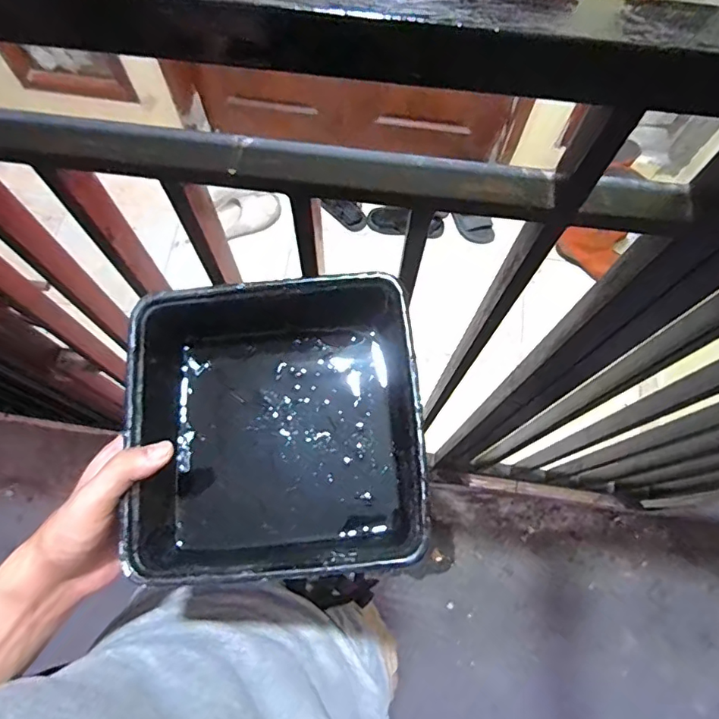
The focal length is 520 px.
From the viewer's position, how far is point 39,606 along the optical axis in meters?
0.356

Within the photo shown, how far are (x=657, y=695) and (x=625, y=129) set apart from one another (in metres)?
1.740

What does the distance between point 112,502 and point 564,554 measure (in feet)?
4.995

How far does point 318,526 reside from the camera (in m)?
0.385

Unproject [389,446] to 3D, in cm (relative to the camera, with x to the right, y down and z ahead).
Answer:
(2.3, 6.7, 39.7)

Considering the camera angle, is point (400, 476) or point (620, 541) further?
point (620, 541)

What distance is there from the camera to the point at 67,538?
33.2cm

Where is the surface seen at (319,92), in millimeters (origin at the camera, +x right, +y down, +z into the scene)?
(-137, -921, 1776)

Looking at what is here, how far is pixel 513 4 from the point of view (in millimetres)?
263

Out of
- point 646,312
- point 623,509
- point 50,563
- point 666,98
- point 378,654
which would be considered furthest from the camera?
point 623,509

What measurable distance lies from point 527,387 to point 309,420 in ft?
1.451

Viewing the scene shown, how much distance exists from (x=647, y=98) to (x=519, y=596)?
1526mm

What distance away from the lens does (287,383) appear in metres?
0.418

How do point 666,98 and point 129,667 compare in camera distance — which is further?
point 129,667

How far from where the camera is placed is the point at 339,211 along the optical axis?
5.830 feet

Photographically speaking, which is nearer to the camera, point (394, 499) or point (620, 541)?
point (394, 499)

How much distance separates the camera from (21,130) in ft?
1.237

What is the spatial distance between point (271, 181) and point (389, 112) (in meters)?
1.436

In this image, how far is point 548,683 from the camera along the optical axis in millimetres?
1472

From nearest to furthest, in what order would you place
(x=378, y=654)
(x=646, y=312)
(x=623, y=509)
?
(x=646, y=312) → (x=378, y=654) → (x=623, y=509)

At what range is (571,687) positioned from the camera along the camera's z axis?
1.460m

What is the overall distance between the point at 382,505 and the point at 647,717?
1.587 metres

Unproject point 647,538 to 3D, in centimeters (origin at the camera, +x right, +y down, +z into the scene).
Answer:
(85.4, 53.2, 152.9)
